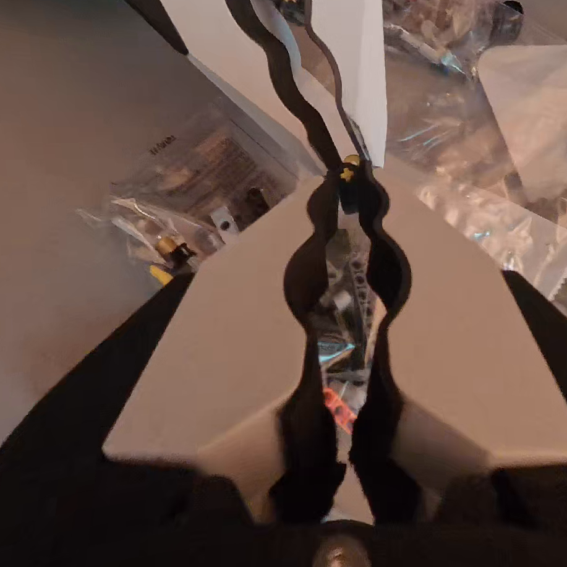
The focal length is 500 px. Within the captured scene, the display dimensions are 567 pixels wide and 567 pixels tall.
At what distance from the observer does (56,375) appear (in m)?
0.24

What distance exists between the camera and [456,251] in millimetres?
95

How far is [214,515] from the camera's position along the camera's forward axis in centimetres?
6.2

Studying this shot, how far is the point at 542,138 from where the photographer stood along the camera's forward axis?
0.30 m

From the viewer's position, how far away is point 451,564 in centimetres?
5.2

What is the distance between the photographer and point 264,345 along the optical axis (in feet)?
0.27

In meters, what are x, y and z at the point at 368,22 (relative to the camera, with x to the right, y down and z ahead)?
(0.025, -0.075, 0.131)

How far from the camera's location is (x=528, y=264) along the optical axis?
0.22m

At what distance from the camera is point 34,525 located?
0.211 feet

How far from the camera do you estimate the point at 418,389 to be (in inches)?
2.84
